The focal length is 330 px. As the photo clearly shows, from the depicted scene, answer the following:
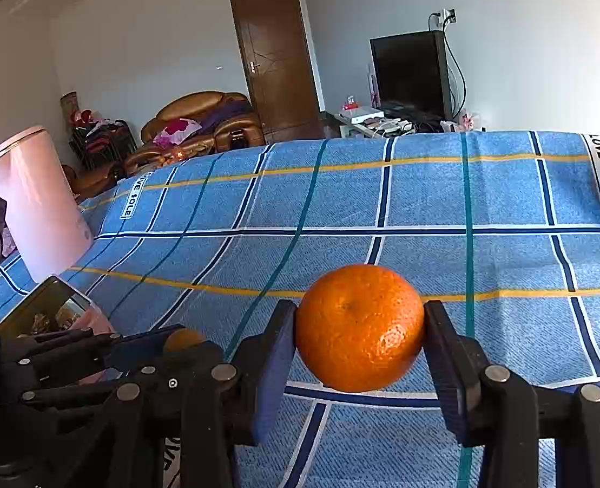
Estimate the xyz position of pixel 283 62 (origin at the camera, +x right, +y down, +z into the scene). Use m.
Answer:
(-0.286, -2.328, 3.856)

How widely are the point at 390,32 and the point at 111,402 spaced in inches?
91.41

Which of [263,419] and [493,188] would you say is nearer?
[263,419]

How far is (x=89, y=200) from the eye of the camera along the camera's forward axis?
1.925 feet

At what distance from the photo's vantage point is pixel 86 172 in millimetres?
3256

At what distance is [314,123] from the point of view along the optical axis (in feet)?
13.984

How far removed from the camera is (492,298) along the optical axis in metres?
0.188

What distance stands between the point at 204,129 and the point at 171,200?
3197 mm

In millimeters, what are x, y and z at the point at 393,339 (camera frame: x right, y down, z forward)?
(27, 29, 95)

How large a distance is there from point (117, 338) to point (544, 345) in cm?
24.5

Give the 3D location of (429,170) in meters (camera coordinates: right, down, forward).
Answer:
(0.122, -0.069, 0.293)

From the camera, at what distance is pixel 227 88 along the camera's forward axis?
12.569ft

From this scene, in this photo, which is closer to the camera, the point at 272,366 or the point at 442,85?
the point at 272,366

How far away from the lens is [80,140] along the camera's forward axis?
10.675ft

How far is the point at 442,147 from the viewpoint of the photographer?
0.979 ft

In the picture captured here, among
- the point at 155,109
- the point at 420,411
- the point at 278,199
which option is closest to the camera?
the point at 420,411

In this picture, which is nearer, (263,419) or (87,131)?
(263,419)

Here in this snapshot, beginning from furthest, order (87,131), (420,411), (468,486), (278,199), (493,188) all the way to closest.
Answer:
1. (87,131)
2. (278,199)
3. (493,188)
4. (420,411)
5. (468,486)

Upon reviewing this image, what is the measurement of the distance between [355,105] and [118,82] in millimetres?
3205

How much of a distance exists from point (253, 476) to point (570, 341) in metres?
0.190

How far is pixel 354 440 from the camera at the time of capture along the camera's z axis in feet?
0.473

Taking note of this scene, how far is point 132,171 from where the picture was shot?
3.107 metres

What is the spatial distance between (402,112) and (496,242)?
172.1 cm
